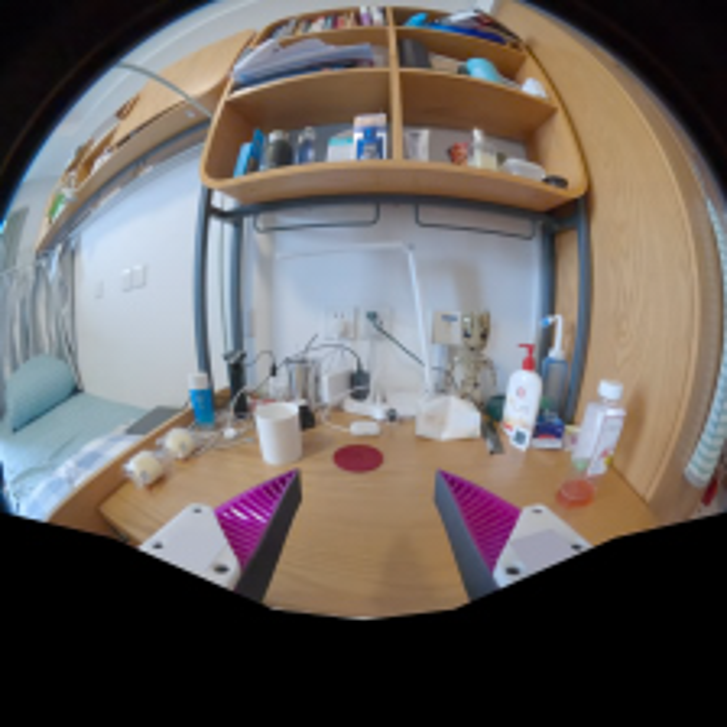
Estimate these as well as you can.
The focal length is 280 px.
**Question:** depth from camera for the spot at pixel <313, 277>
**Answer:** Around 0.706 m

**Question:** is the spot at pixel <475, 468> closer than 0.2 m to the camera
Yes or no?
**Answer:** No

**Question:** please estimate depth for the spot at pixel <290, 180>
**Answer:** Around 0.440 m

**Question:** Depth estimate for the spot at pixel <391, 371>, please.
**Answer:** Around 0.742 m

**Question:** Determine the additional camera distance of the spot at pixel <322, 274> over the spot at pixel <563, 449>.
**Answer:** Around 0.249 m

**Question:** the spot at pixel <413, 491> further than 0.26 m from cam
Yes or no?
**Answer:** Yes

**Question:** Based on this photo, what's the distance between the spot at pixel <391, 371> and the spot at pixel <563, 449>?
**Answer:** Around 0.469 m

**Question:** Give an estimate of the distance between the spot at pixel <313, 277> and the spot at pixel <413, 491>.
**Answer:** Around 0.560 m

